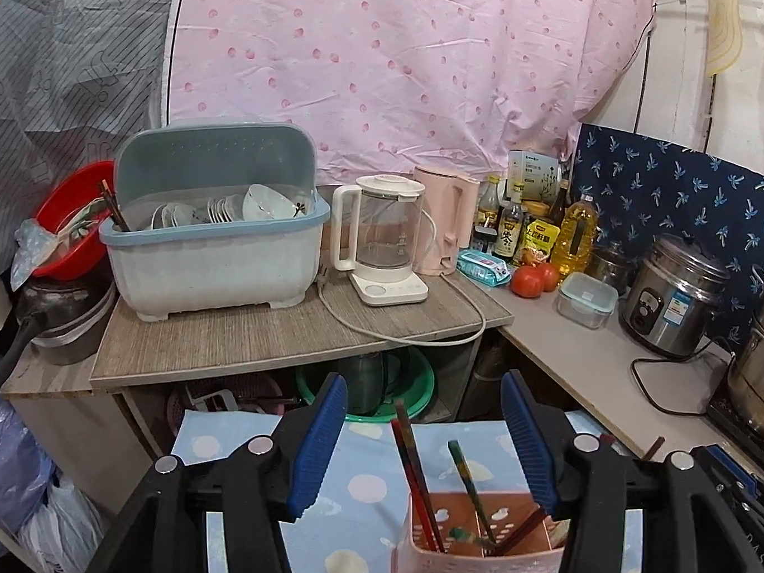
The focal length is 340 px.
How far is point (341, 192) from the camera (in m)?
0.596
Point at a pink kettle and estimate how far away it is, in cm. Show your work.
Location: (450, 221)
Opposite edges: (432, 275), (446, 175)
Size in pixels = √((446 - 432)² + (275 - 175)²) = 101 px
True size ≈ 23.2 cm
Depth = focal length · true size / size in pixels = 340 · 23.2 / 101 = 78.1 cm
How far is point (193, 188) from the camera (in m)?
0.587
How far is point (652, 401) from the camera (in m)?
0.532
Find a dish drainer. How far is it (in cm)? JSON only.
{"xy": [209, 260], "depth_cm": 45.3}
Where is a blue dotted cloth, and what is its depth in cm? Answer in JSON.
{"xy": [360, 489], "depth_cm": 37.0}
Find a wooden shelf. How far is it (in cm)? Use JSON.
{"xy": [288, 333], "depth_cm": 53.0}
